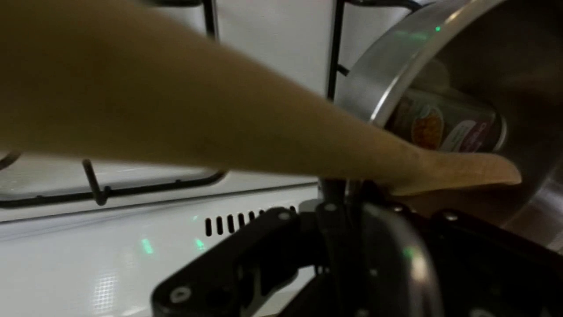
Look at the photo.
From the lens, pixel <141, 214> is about 32cm away.
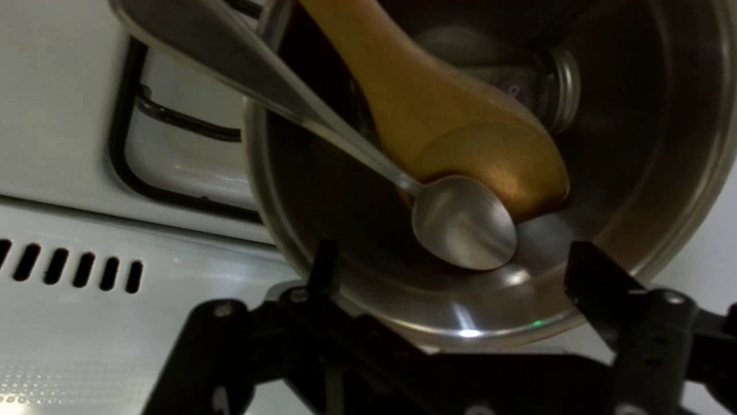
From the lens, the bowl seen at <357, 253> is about 18cm away.
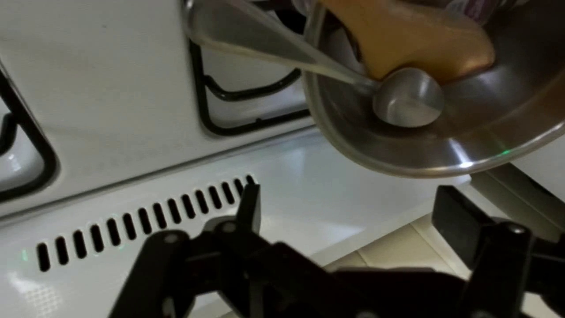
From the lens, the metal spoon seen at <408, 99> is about 21cm away.
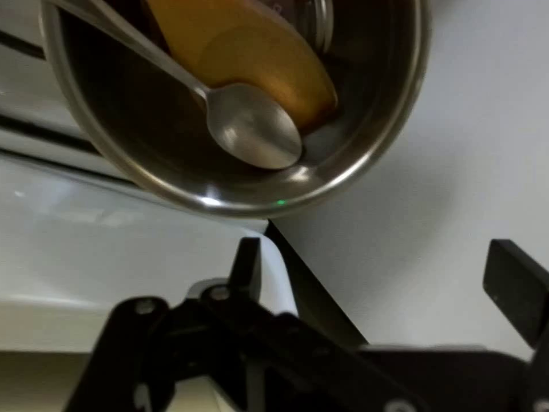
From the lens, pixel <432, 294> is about 36cm away.
